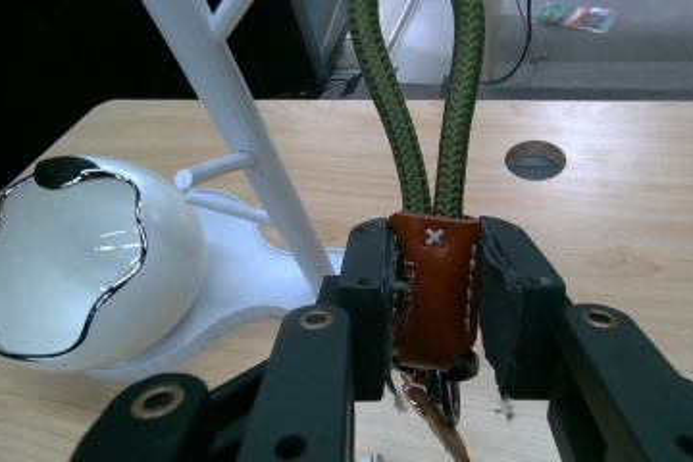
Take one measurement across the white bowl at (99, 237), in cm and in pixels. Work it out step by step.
Physical size ≈ 12.3 cm
Opposite edges: (99, 156), (99, 366)
Size in pixels = 366 - 156 = 210 px
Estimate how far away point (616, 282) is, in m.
0.271
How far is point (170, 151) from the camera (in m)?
0.447
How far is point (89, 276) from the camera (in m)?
0.297
